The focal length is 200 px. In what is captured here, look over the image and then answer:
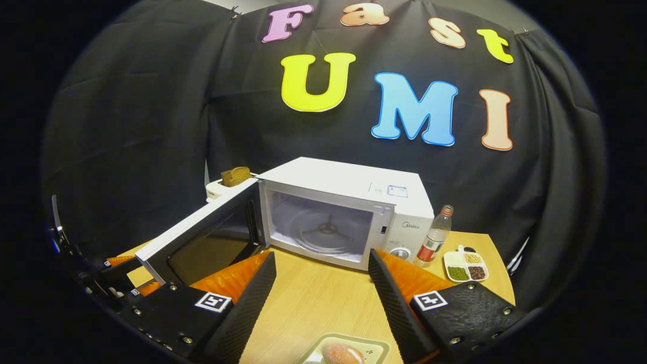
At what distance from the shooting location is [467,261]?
1.362ft

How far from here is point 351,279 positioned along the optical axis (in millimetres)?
415

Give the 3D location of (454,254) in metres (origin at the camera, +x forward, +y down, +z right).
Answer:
(0.463, 0.270, 0.420)

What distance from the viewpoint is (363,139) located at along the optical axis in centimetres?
71.1

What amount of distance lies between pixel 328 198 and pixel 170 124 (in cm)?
101.5

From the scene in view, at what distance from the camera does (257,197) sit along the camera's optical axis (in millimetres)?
433

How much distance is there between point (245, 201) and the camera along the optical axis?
39.4 centimetres

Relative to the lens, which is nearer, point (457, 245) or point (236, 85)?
point (457, 245)

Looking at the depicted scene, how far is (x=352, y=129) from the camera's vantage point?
714mm

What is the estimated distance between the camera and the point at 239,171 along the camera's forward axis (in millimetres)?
567

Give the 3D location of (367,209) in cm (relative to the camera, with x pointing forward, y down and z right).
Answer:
(36.5, 6.1, 8.6)

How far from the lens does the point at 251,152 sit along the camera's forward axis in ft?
2.802

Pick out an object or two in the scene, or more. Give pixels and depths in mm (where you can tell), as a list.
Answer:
- tabletop (320, 301): 344 mm
- small pale plate (371, 352)
- divided dish (467, 266): 396 mm
- bottle (435, 236): 427 mm

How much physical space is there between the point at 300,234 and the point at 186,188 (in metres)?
0.755

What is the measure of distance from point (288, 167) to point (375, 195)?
0.274 meters

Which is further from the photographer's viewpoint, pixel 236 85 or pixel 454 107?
pixel 236 85

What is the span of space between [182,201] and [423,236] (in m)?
1.111

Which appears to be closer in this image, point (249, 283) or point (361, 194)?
point (249, 283)
